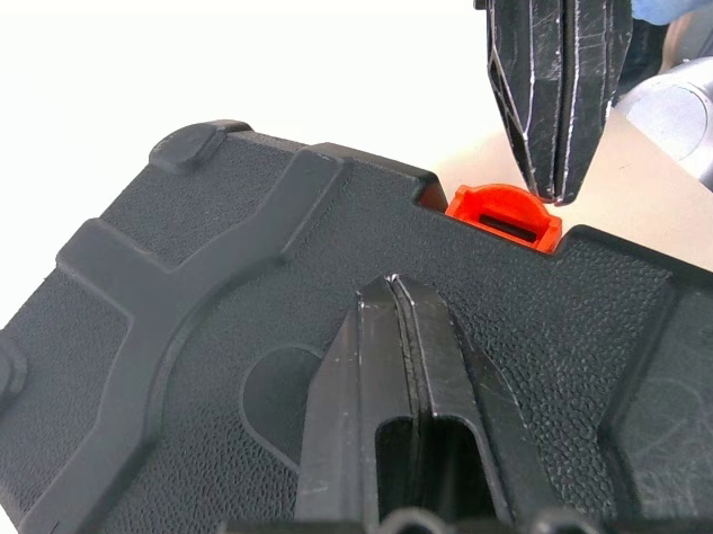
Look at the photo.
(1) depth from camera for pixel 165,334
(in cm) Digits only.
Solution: 11.5
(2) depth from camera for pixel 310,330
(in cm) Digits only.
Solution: 10.7
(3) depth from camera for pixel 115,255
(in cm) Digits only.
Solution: 13.6
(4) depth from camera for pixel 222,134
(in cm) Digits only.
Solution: 14.9
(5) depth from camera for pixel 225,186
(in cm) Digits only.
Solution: 14.0
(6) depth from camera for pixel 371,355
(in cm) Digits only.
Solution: 6.7
